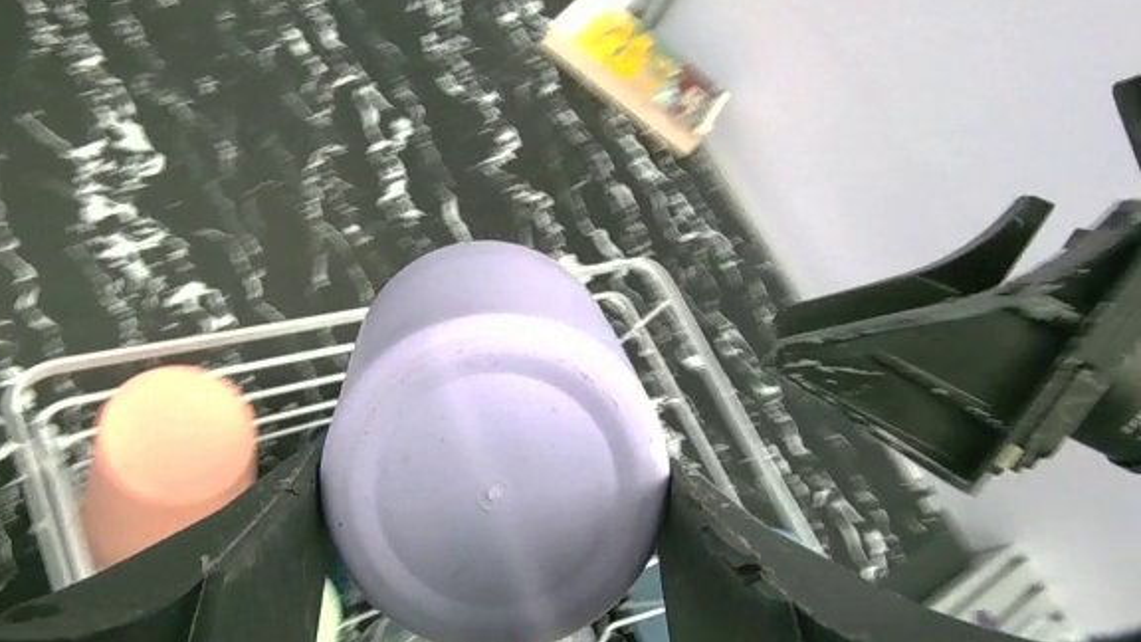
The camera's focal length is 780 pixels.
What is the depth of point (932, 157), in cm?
73.7
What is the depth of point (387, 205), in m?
0.623
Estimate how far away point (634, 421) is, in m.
0.128
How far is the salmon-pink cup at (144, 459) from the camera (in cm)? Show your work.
Physical span ≈ 7.7 cm
Opposite edges: (85, 491), (248, 405)
Span in pixels = sqrt((248 - 85)^2 + (491 - 405)^2) = 184 px
Depth = focal length * physical span / span in pixels = 780 * 7.7 / 184 = 32.6 cm
